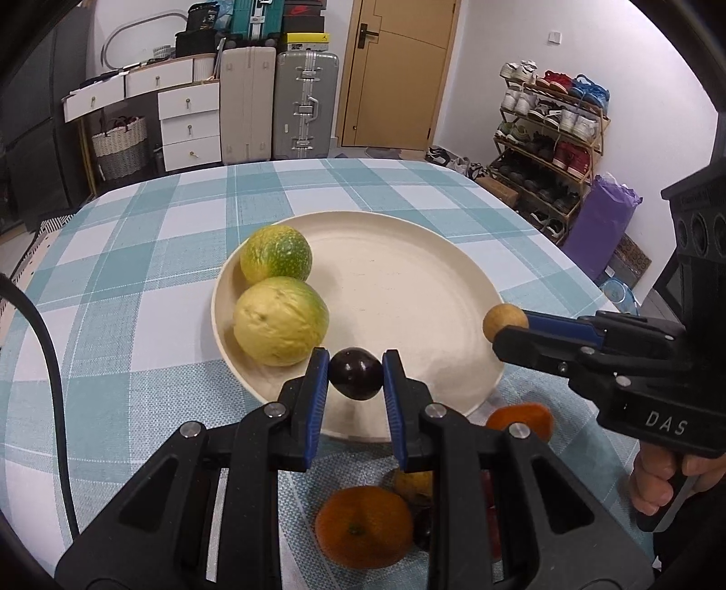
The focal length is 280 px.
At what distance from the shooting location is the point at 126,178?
1307mm

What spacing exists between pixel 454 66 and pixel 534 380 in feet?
9.673

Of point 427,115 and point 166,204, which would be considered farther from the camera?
point 427,115

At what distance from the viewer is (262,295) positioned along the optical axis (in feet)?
0.490

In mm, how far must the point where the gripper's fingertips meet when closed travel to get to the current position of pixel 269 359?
55

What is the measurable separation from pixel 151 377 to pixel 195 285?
9.7 centimetres

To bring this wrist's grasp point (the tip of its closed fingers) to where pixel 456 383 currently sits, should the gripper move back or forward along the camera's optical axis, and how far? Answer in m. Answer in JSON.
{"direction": "forward", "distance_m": 0.051}

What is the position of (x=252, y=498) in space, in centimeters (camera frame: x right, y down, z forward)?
(-2.2, 4.5, 4.3)

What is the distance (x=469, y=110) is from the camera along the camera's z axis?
2.066 meters

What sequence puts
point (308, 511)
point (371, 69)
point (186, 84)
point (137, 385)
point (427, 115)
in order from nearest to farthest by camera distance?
point (308, 511)
point (137, 385)
point (186, 84)
point (371, 69)
point (427, 115)

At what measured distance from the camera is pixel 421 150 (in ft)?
8.453

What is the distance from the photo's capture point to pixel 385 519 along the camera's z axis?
3.42 inches

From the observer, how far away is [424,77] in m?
2.010

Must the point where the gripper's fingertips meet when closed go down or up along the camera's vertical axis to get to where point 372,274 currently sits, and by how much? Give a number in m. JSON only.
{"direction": "up", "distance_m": 0.044}

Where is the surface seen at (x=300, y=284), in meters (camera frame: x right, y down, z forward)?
(-0.033, 0.000, 0.166)

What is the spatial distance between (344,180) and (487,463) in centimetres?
43.2

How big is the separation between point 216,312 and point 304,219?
5.38 inches

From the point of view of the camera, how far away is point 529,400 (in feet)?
0.574

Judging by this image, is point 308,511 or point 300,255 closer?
point 308,511

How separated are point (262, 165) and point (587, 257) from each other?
1755mm

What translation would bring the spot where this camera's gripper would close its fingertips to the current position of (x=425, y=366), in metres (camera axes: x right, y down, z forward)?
(0.052, 0.027, 0.067)

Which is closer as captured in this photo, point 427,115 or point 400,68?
point 400,68

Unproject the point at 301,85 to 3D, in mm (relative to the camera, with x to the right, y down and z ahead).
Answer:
(-331, -1219, 1367)

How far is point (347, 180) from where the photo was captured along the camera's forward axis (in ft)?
1.418

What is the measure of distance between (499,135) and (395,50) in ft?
3.821

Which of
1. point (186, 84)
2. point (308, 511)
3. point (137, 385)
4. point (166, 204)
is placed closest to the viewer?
point (308, 511)

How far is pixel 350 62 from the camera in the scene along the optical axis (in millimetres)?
1746
